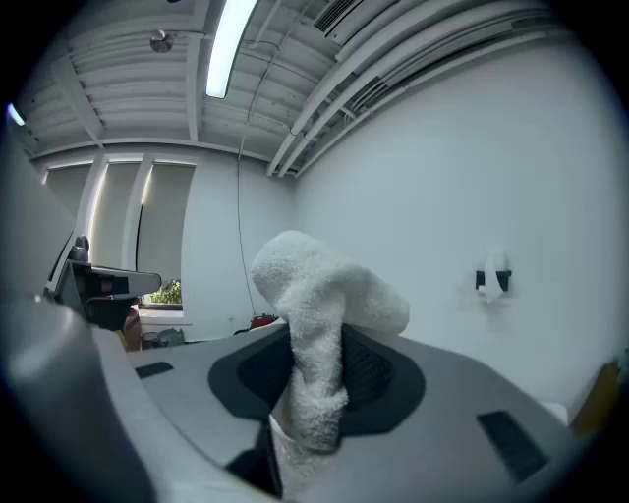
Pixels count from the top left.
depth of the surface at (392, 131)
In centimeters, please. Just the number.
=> 88.4
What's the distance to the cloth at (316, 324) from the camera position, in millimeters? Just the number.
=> 93
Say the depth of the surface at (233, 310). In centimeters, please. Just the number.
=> 175.8
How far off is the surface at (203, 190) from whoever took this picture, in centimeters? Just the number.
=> 159.5
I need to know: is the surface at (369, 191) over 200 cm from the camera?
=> No
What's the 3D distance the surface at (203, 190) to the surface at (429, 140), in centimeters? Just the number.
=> 242.5
